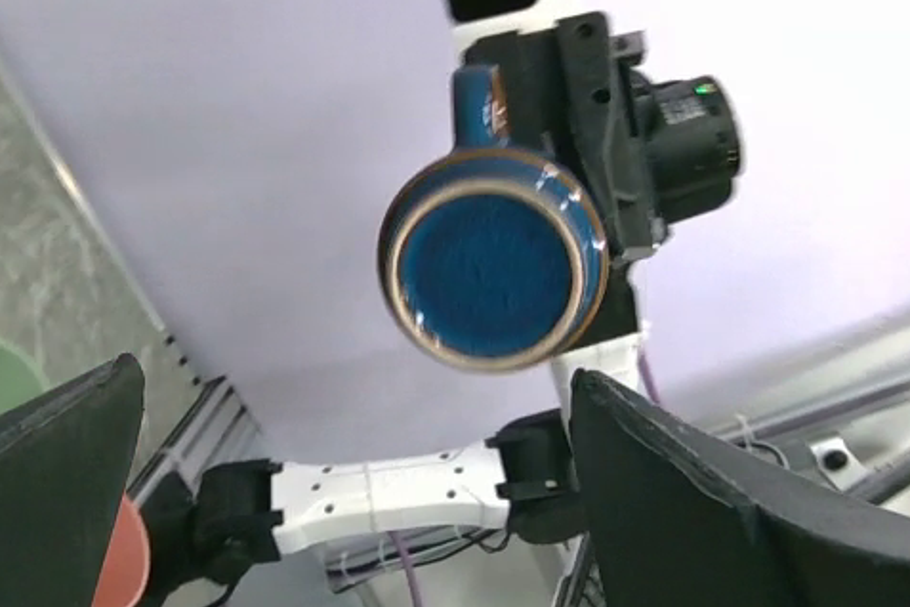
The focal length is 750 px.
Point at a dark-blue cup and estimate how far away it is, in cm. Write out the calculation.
Pixel: (493, 258)
Edge pixels: (444, 359), (543, 154)
Span in the image = sqrt((543 - 444)**2 + (359 - 154)**2) = 228 px
Physical span ~ 5.9 cm
Depth = focal length * physical span / span in the image = 750 * 5.9 / 228 = 19.4 cm
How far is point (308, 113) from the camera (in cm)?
82.1
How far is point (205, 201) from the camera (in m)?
0.867
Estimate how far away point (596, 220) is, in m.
0.195
